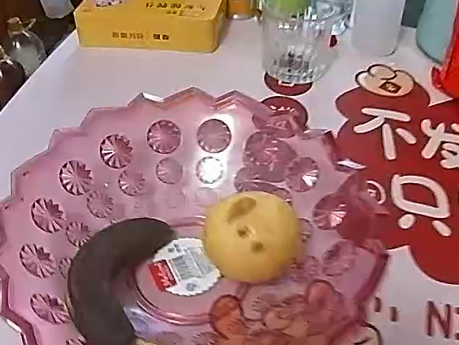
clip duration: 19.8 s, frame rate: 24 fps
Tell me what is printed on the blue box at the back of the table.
The box at the back of the table is yellow, not blue, and the print on it is too blurry to read.
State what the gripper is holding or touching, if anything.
nothing visible; no gripper in view
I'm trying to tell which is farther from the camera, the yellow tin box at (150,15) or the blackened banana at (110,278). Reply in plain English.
The more distant is the yellow tin box.
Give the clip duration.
19.8 s
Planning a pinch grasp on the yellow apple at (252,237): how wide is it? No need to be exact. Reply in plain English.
I'd put it at 7 cm.
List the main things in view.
plate, dark banana, yellow fruit, glass, yellow box
